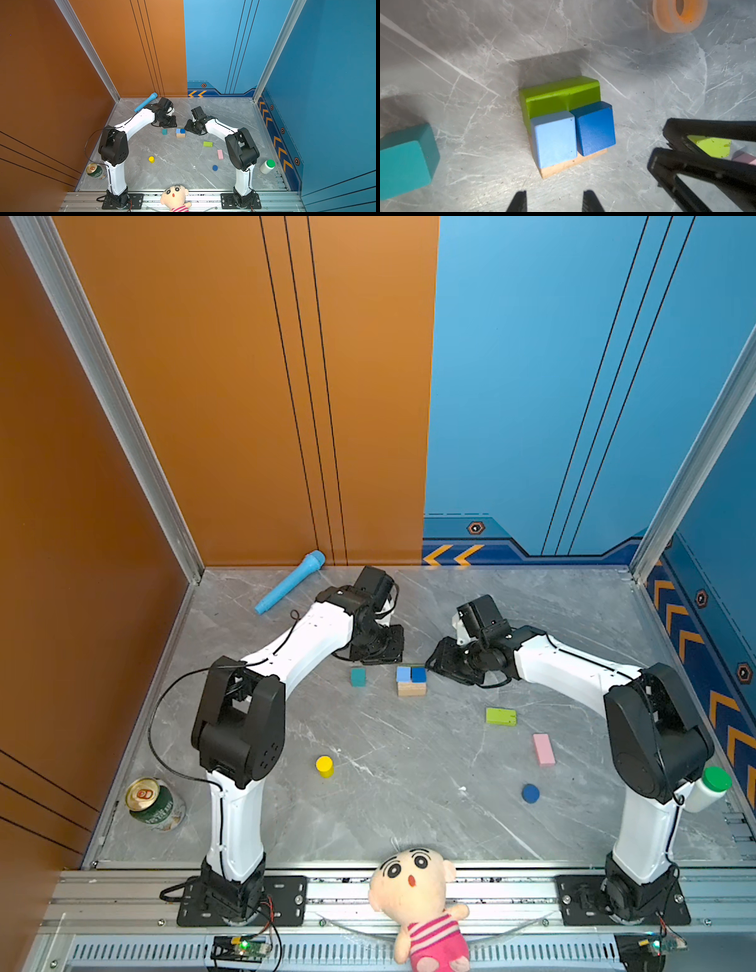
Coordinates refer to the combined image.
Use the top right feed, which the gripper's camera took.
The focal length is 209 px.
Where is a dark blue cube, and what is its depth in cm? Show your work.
Position in the image: (595, 127)
Endpoints: (591, 105), (599, 150)
Size in pixels = √((599 − 591)² + (150 − 105)²) = 46 px
Real size ≈ 3.3 cm
Distance from the camera = focal length × real size / size in pixels = 209 × 3.3 / 46 = 15.0 cm
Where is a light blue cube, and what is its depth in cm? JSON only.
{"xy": [553, 138], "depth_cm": 14.3}
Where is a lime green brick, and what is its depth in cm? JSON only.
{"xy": [558, 94], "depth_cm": 15.5}
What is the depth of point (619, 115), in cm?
21.4
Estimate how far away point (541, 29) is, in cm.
17.4
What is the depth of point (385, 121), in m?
0.15
